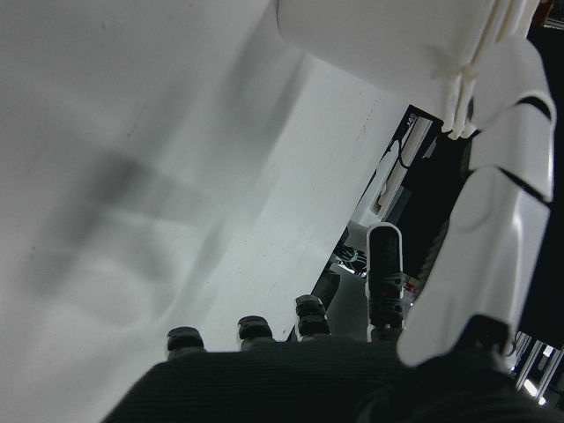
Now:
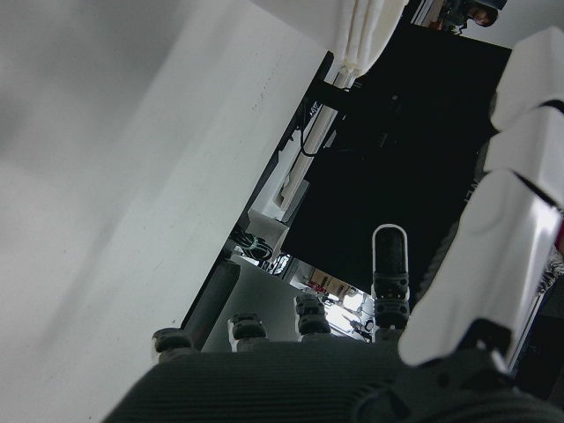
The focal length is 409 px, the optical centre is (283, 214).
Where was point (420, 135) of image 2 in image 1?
hidden
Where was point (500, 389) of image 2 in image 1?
on the gripper
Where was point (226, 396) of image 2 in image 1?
on the gripper
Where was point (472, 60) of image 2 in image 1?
out of view
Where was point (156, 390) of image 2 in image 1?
on the gripper
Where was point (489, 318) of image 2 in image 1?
on the gripper
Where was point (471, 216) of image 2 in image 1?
on the gripper
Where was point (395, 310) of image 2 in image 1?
on the gripper
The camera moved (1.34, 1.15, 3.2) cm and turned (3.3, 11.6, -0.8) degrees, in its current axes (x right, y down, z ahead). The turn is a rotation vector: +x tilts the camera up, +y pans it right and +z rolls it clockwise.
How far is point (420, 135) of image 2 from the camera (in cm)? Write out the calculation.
Same point in image 1: hidden, so can't triangulate
Depth: about 73.0 cm
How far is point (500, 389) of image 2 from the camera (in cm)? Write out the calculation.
Same point in image 1: it moves with the camera, so can't triangulate
Depth: about 6.7 cm
